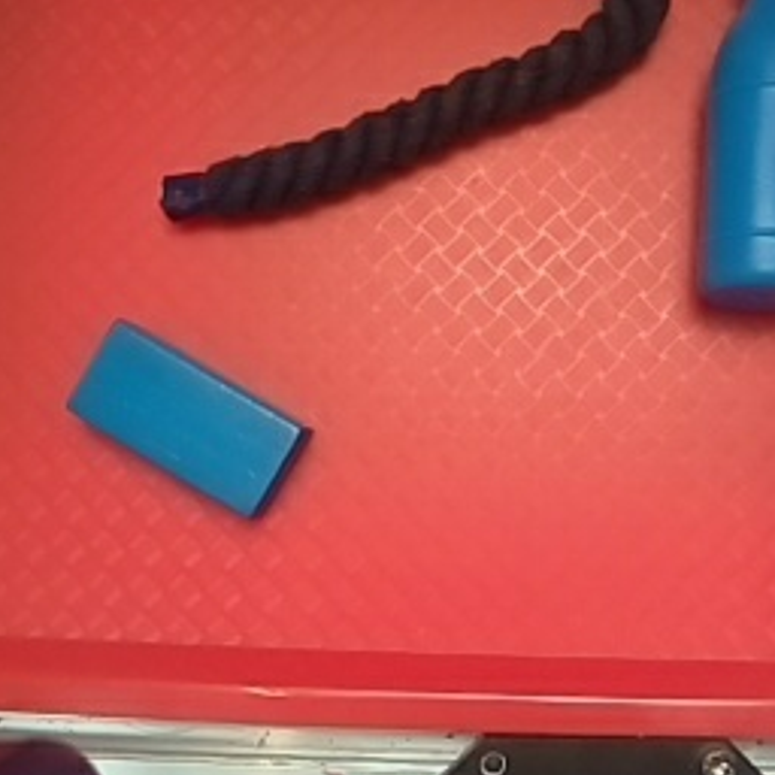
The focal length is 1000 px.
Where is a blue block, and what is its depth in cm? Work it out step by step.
Position in the image: (186, 419)
Edge pixels: (93, 364), (282, 478)
Apparent size = √((282 − 93)² + (478 − 364)²) = 221 px
Real size ≈ 6.4 cm
Distance from the camera = focal length × real size / apparent size = 1000 × 6.4 / 221 = 29.0 cm
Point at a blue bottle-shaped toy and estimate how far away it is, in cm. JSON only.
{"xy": [764, 113], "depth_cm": 27.3}
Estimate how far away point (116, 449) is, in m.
0.291
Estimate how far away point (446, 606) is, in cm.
28.6
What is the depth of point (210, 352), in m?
0.293
